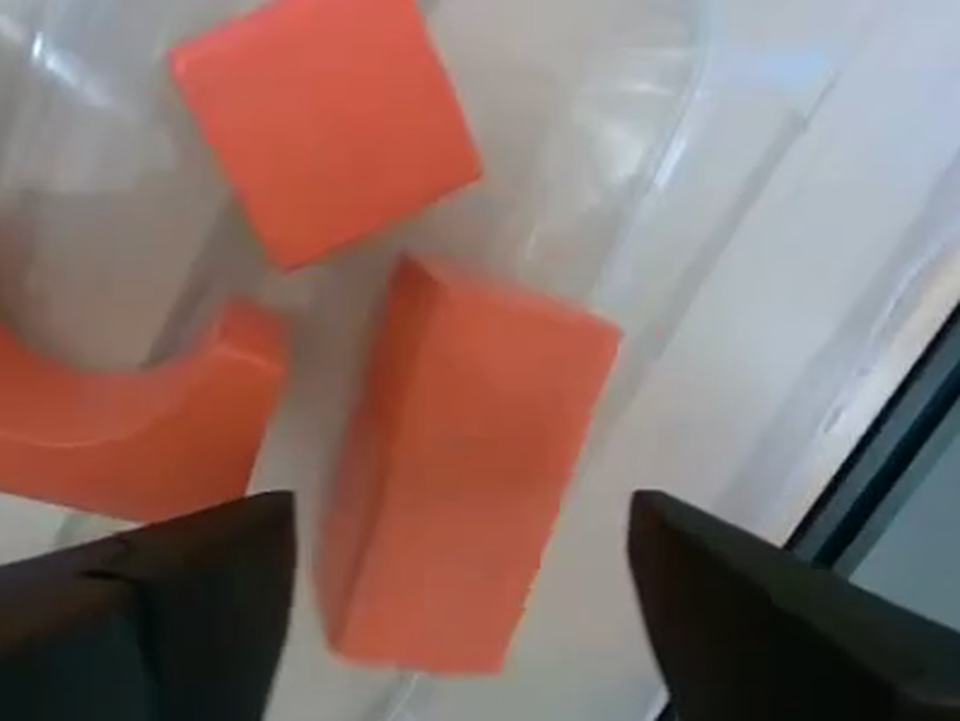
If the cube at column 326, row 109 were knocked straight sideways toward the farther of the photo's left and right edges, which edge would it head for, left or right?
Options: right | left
right
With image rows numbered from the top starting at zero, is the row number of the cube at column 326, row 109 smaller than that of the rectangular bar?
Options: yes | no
yes
